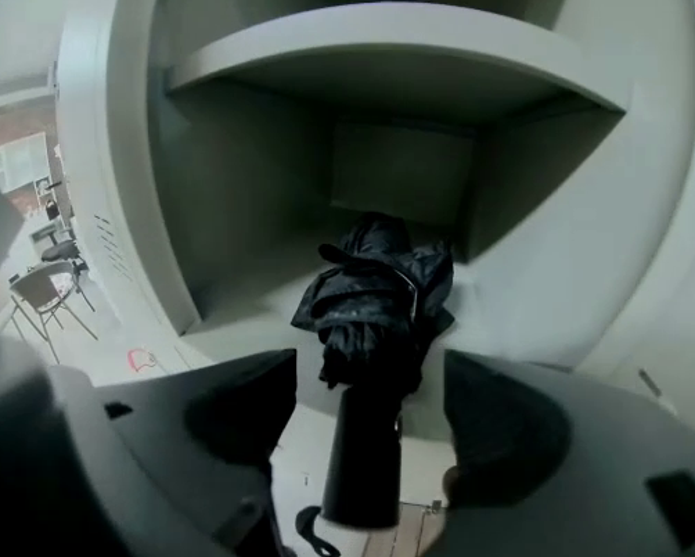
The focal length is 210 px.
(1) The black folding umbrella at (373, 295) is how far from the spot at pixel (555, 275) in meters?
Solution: 0.117
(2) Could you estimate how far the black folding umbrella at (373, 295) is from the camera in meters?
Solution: 0.134
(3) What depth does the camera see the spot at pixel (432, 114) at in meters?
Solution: 0.239
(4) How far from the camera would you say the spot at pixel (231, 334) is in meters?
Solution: 0.172
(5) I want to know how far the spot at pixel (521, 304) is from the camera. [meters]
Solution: 0.127
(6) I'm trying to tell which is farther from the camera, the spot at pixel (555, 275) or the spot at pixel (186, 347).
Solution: spot at pixel (186, 347)
